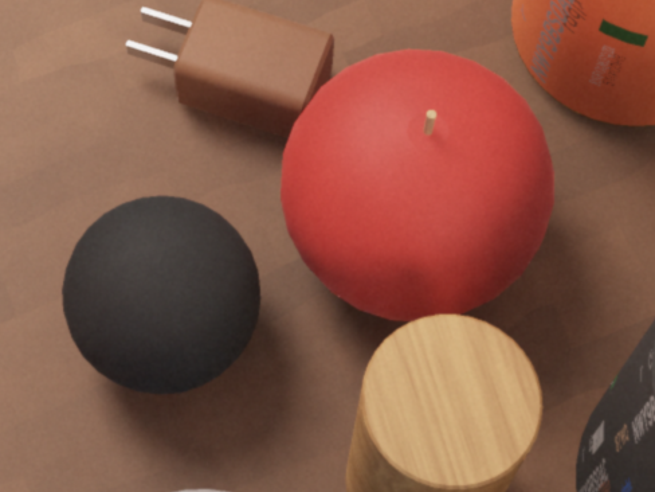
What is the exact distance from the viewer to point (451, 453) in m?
0.39

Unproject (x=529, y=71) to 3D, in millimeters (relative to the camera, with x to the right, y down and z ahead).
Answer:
(64, -55, 522)

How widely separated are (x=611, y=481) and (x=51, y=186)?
0.20m

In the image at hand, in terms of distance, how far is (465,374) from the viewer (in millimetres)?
401

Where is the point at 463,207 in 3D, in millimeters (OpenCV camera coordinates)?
(36, -10, 436)

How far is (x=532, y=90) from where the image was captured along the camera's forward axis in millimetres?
525

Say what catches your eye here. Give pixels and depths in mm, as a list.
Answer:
- cylinder [440, 429]: 395 mm
- plug [243, 63]: 495 mm
- ball [161, 295]: 437 mm

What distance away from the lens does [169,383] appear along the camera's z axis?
1.479ft

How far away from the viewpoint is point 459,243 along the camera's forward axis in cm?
43.8

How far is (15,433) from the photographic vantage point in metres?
0.48

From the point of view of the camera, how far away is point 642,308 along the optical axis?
499 mm

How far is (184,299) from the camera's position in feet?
1.44
